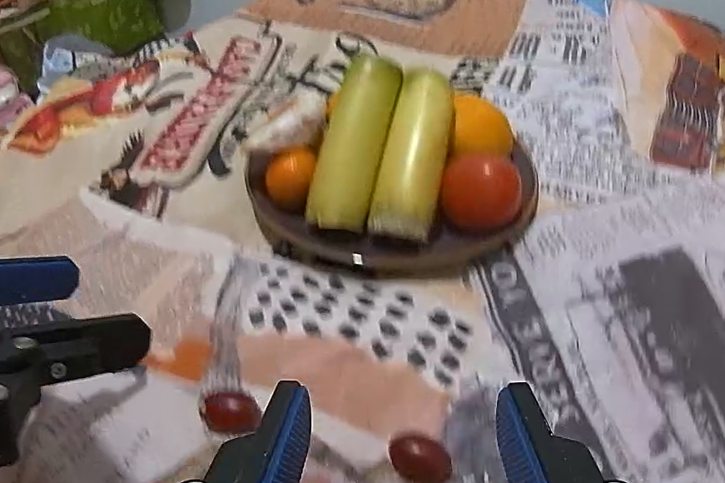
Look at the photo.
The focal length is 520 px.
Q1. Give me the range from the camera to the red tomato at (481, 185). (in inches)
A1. 11.2in

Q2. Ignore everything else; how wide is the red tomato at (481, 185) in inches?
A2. 1.8in

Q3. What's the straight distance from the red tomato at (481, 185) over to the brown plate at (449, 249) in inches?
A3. 1.6in

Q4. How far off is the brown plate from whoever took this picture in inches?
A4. 11.1in

